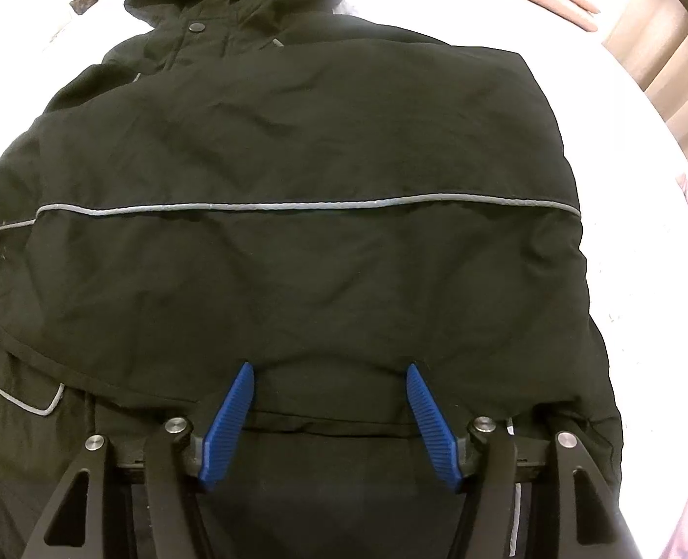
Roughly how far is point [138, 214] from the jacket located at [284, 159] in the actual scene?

Somewhere around 3.1 in.

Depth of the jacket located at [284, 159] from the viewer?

Somewhere near 5.0 in.

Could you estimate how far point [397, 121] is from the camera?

Depth: 5.3 in.

